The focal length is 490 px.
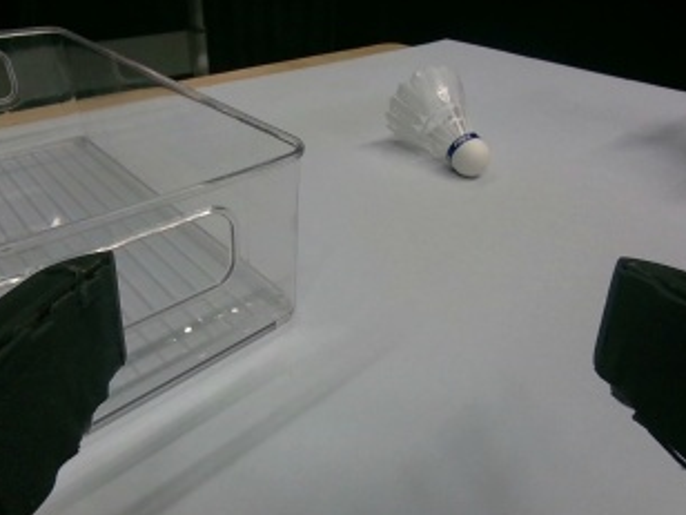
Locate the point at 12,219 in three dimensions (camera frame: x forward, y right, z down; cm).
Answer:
(25.7, -18.4, -2.1)

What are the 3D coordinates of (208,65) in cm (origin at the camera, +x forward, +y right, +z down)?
(176.3, -50.2, -71.3)

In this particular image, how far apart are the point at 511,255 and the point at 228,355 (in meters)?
0.16

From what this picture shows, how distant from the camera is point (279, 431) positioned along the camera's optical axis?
0.547 ft

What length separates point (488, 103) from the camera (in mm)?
479

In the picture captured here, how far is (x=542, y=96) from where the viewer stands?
506 mm

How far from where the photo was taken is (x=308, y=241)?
262 mm

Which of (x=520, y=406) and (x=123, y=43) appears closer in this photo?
(x=520, y=406)

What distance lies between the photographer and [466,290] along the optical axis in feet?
0.78

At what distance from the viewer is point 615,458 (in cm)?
17.1

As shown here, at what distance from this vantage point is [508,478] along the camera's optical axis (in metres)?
0.16

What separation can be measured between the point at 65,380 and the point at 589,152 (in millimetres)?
414

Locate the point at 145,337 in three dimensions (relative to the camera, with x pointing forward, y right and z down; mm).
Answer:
(165, -69, 28)

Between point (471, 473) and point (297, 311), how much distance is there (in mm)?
96

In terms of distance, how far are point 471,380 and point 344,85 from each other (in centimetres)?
37.5

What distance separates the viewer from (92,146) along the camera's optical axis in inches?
13.30

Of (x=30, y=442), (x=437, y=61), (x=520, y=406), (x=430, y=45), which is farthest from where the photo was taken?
(x=430, y=45)

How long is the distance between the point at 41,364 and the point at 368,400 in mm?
134

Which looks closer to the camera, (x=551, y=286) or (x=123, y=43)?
(x=551, y=286)

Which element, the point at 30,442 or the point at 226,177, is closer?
the point at 30,442

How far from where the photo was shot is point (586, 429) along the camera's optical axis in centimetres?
18.0

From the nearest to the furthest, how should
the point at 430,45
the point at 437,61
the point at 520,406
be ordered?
1. the point at 520,406
2. the point at 437,61
3. the point at 430,45

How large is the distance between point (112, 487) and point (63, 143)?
0.28m
